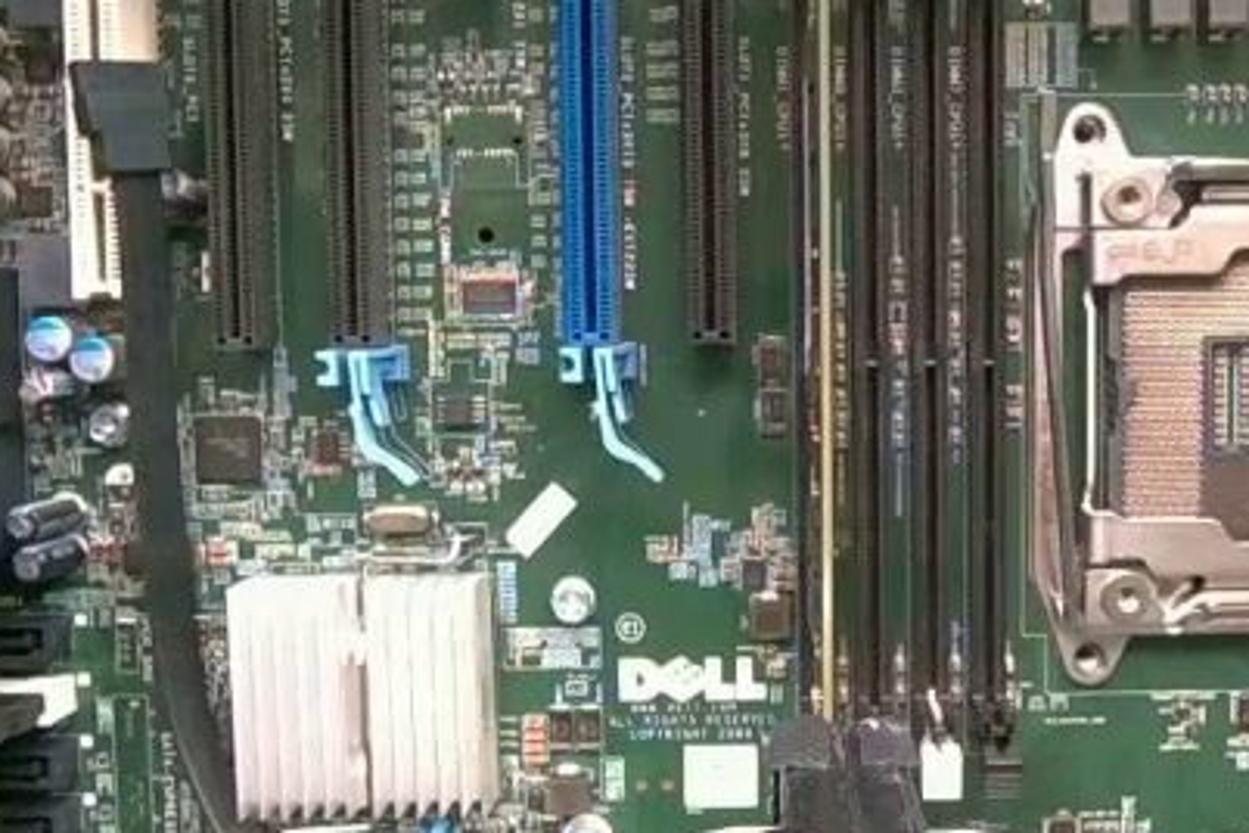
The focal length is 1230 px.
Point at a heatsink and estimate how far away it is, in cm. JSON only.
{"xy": [361, 700], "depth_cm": 21.5}
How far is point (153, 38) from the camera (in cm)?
21.4
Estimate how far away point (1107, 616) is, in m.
0.217
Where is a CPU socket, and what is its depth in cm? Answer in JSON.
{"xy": [1247, 318], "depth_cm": 21.7}
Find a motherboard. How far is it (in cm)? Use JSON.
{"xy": [831, 225], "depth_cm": 21.6}
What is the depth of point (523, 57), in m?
0.217
